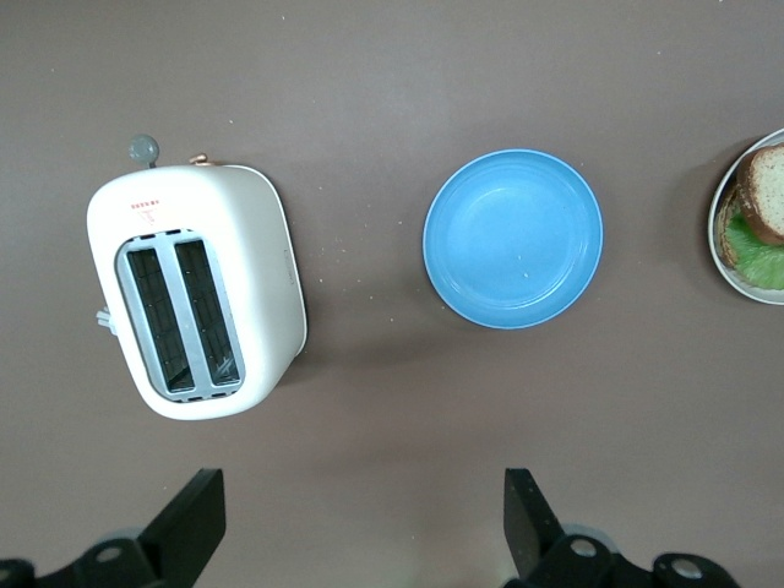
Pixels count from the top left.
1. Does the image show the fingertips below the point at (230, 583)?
no
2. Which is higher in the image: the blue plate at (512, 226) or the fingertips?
the blue plate at (512, 226)
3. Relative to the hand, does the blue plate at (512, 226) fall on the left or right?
right
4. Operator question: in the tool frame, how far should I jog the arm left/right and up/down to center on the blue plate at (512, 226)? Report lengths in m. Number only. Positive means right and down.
(0.142, -0.112)
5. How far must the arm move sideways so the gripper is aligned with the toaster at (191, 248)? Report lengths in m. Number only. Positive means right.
-0.171
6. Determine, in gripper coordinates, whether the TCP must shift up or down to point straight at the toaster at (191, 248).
up
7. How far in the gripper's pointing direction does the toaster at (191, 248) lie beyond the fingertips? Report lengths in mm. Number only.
263
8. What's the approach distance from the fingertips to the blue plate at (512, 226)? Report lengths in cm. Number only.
38.5
